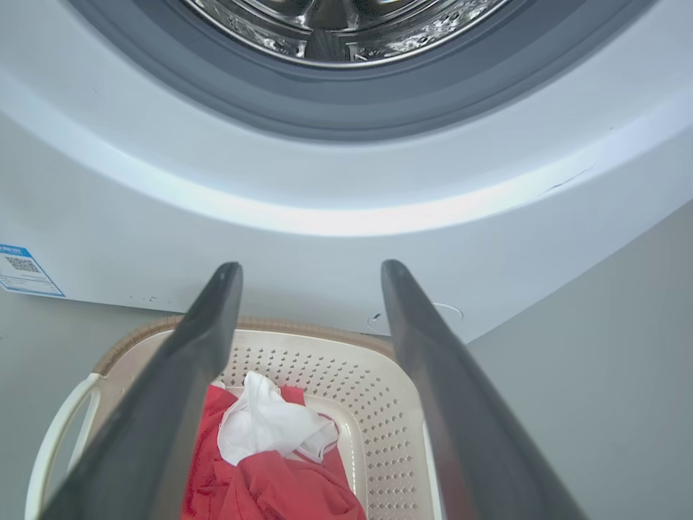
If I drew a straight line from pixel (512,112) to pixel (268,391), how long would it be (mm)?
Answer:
The distance from pixel (512,112) to pixel (268,391) is 335 millimeters.
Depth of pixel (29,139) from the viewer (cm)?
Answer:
Pixel (29,139) lies at roughly 21.2 centimeters from the camera.
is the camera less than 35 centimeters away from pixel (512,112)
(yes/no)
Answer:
Yes.
